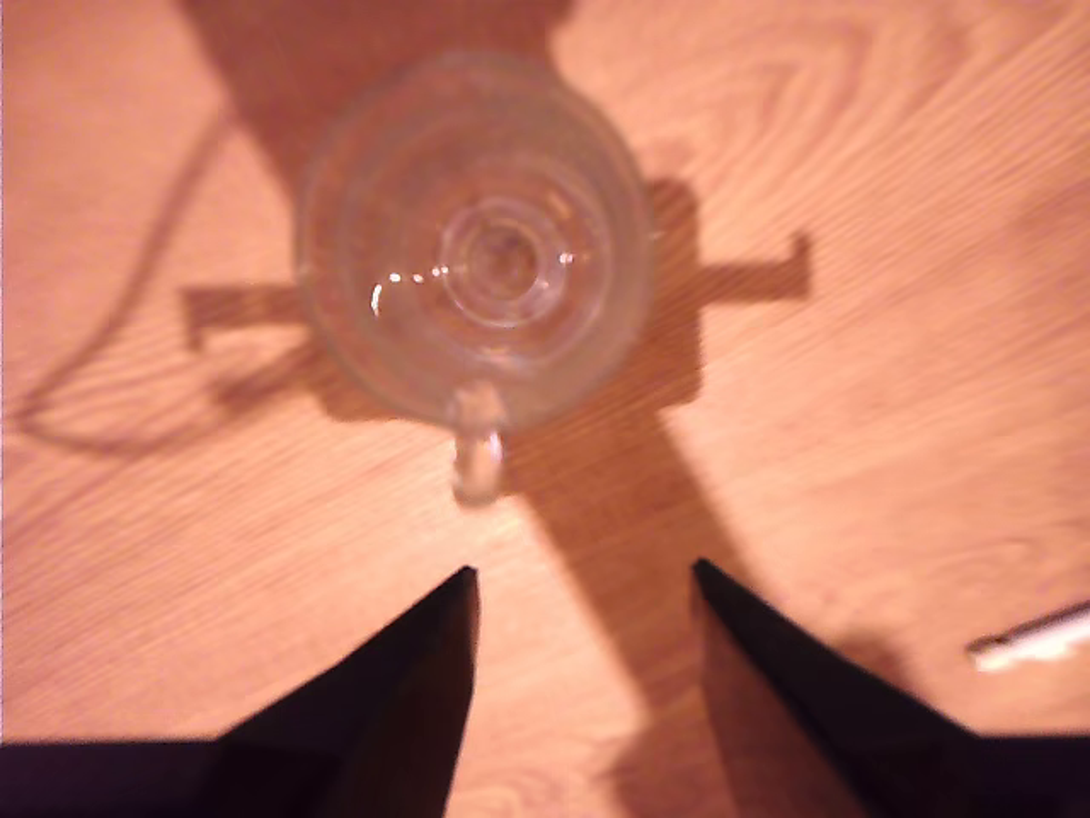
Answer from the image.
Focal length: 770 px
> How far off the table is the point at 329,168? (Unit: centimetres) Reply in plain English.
Its height is 0 cm.
